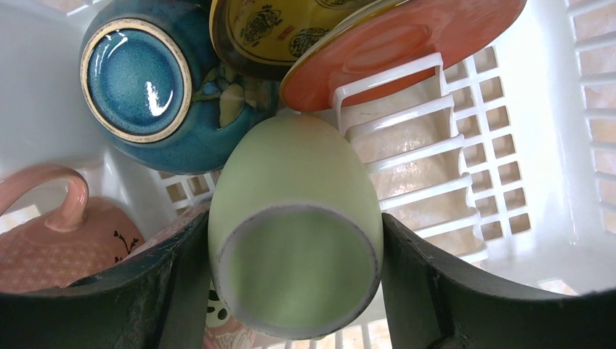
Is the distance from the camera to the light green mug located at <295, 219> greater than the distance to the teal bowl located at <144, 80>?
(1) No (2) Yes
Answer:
1
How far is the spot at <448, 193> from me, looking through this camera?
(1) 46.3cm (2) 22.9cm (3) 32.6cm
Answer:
2
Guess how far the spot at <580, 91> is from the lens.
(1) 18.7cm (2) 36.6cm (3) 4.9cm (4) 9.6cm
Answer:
1
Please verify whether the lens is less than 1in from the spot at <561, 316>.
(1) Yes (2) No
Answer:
2
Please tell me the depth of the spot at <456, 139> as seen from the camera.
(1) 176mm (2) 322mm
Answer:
1
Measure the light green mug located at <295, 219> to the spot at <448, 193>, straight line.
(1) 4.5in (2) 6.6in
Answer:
2
